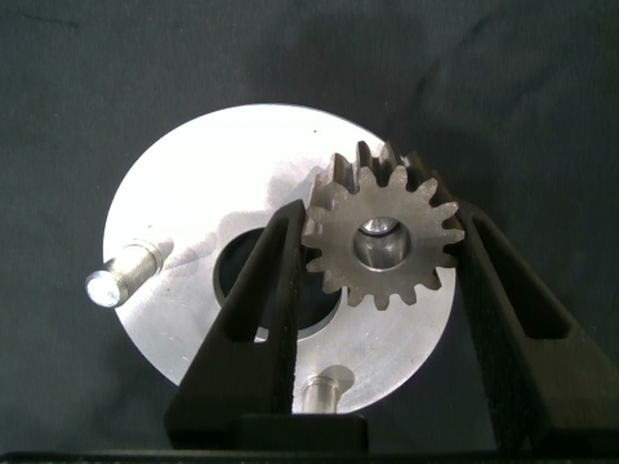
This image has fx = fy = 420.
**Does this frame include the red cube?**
no

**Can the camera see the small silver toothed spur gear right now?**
yes

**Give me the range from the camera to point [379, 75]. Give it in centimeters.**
approximately 14.0cm

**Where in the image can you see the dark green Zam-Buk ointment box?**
no dark green Zam-Buk ointment box in this image

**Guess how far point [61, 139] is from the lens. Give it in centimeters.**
approximately 16.1cm

